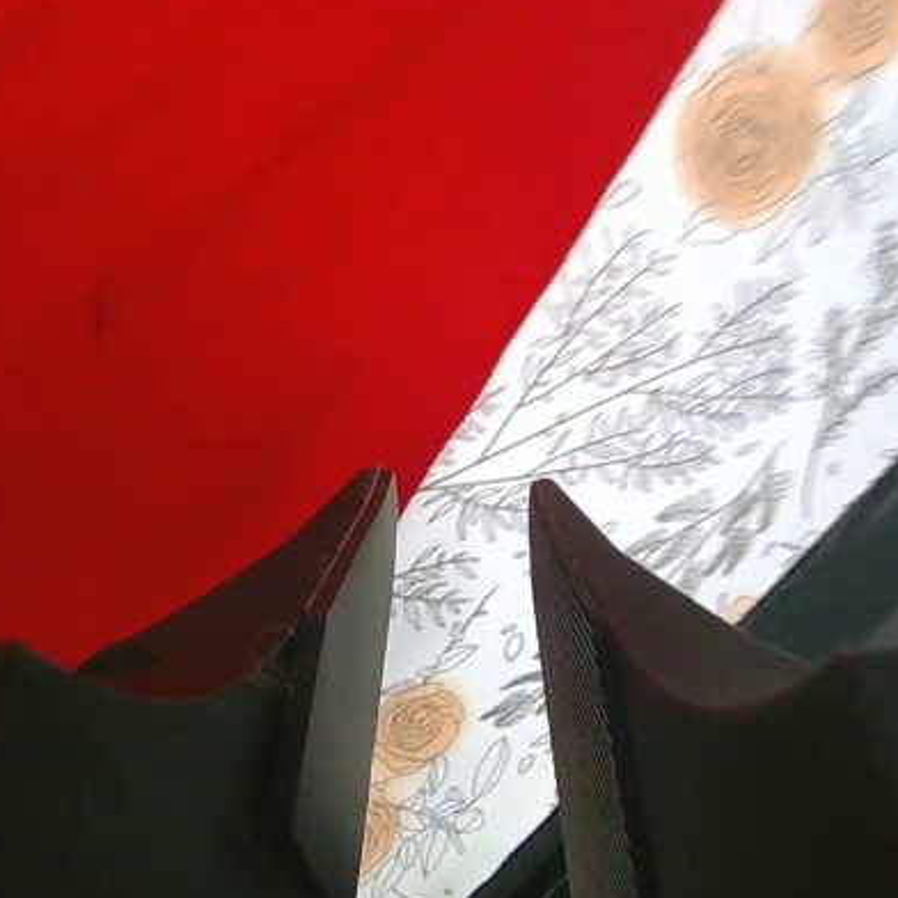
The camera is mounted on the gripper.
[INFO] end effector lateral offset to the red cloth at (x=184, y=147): Left: 5.3 cm
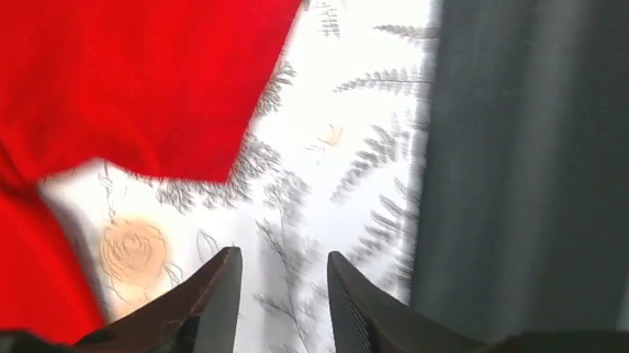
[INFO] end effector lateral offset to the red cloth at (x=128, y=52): Left: 5.2 cm
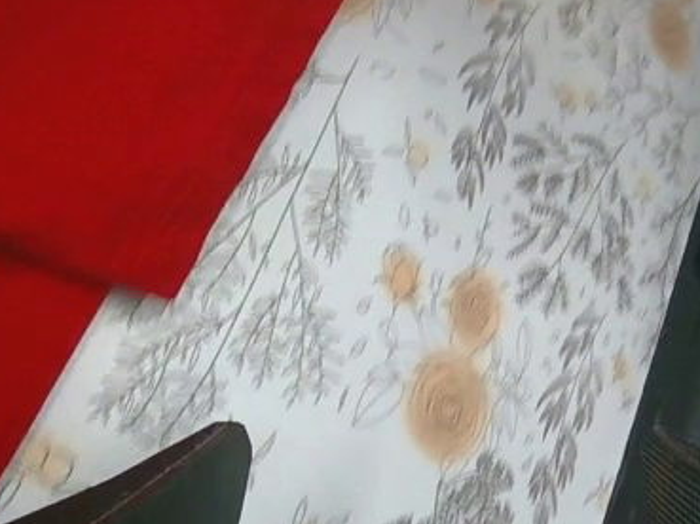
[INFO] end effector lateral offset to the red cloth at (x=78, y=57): Left: 9.8 cm
